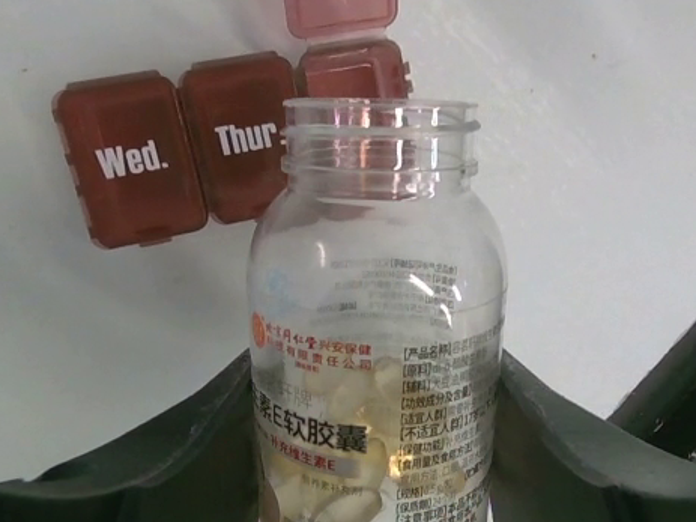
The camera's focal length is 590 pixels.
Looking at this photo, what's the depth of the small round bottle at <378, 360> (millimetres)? 97 millimetres, roughly.
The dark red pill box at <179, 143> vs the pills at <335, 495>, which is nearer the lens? Should be the pills.
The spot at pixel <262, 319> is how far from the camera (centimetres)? The depth is 10.5 centimetres.
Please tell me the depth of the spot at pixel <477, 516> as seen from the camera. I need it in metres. Roughly 0.114 metres.
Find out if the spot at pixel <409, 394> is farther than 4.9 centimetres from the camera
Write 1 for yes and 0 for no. 1
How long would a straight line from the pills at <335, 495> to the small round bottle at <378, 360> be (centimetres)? 2.7 centimetres or so.
